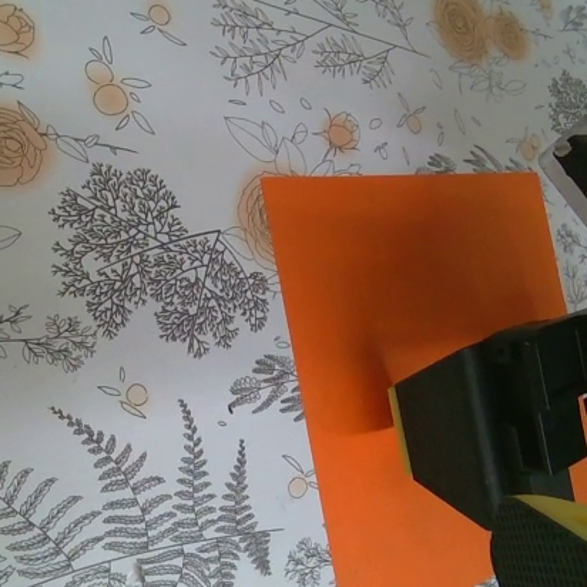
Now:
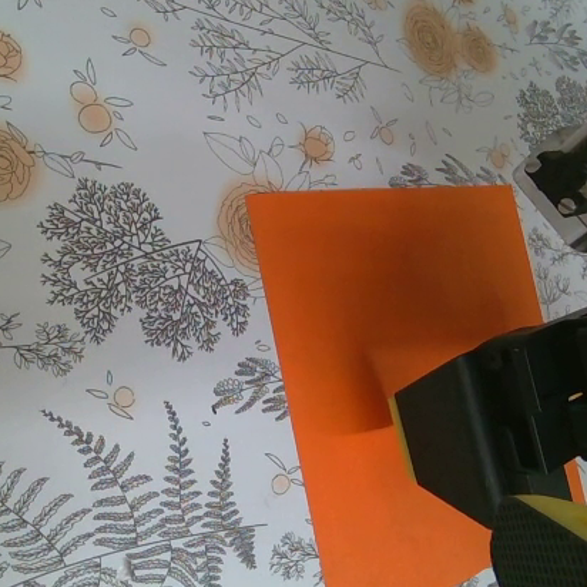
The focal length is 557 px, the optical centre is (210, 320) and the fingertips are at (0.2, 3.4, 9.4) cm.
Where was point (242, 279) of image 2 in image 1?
[262, 273]
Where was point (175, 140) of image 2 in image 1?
[195, 124]
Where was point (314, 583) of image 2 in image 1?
out of view
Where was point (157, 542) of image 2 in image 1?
[169, 546]
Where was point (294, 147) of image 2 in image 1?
[318, 134]
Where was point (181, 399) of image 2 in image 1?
[196, 398]
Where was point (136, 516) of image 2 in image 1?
[147, 519]
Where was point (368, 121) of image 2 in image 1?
[395, 109]
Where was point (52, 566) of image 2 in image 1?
[59, 571]
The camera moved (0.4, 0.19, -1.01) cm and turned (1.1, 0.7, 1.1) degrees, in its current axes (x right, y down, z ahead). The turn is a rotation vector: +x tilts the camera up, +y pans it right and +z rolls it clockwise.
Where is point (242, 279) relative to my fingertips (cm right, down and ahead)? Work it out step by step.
Match in image 1: (262, 273)
Lens distortion: small
Corrected for the turn = (262, 273) rotated by (-1.1, -0.7, -1.1) degrees = (254, 283)
Parallax in x = 254 - 242 = 12 px
Pixels from centre = 254 - 210 = 44 px
Depth = (focal length * move right - pixels from centre * move ahead) / parallax = (557 * 0.4 - 44 * (-1.01)) / 12 = (222.8 - (-44.44)) / 12 = 267.24 / 12 = 22.3 cm
Right of the camera = (x - centre x) * depth / focal length = (242 - 210) * 22.3 / 557 = 1.3 cm
Down from the camera = (y - centre y) * depth / focal length = (279 - 320) * 22.3 / 557 = -1.6 cm
Offset = (right, down, depth) - fingertips = (1.3, -1.6, 22.3) - (0.2, 3.4, 9.4) = (1.1, -5.0, 12.9) cm
Between the fingers? no
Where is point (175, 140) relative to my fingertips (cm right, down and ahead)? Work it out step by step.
Match in image 1: (195, 124)
Lens distortion: small, but the parallax is too slight for a reliable depth
Estimated depth: about 22.0 cm
Right of the camera = (x - centre x) * depth / focal length = (175 - 210) * 22.0 / 557 = -1.4 cm
Down from the camera = (y - centre y) * depth / focal length = (140 - 320) * 22.0 / 557 = -7.1 cm
Offset = (right, down, depth) - fingertips = (-1.4, -7.1, 22.0) - (0.2, 3.4, 9.4) = (-1.6, -10.5, 12.6) cm
Between the fingers? no
